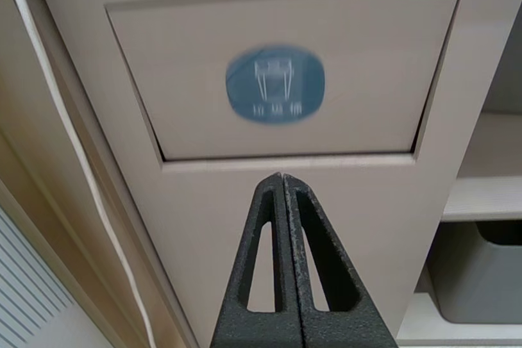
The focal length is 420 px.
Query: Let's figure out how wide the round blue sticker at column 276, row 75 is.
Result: approximately 4.0 in
